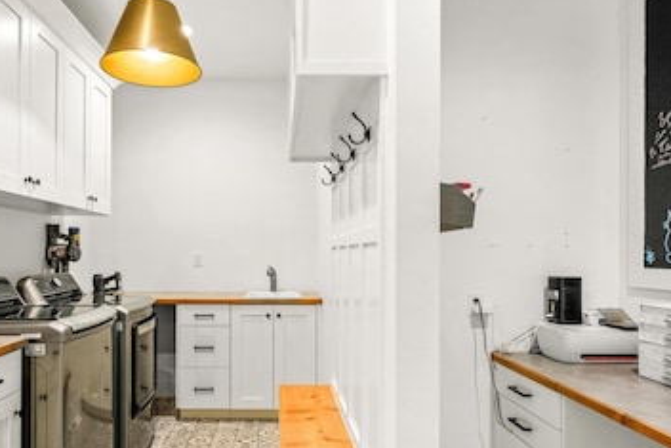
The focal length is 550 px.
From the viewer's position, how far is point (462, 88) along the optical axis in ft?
9.22

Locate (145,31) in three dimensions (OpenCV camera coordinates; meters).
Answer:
(-0.77, -0.77, 2.17)

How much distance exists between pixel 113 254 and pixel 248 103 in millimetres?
1734

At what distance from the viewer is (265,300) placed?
4006 mm

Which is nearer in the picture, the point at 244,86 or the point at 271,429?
the point at 271,429

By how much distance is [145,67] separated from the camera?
8.19 ft

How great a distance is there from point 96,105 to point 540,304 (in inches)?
116

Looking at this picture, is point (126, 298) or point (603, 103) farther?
point (126, 298)

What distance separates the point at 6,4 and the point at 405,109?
1945 millimetres

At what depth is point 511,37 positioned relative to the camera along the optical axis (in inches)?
112

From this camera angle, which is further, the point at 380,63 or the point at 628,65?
the point at 628,65

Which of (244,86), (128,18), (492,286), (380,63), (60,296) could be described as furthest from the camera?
(244,86)

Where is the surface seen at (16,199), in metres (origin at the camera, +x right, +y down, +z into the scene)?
(-1.65, -0.13, 2.68)

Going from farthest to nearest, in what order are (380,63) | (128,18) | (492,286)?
(492,286) → (128,18) → (380,63)

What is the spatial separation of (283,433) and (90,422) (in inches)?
39.5

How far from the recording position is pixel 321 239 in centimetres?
399

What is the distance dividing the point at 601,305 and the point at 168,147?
3427 mm

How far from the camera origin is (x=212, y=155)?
4647 mm

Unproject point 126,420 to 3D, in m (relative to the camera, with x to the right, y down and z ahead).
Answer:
(-1.17, 1.10, 2.92)

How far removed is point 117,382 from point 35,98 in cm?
156

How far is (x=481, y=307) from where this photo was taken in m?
2.75

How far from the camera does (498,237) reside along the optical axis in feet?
9.16

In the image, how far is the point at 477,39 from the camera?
9.26 feet
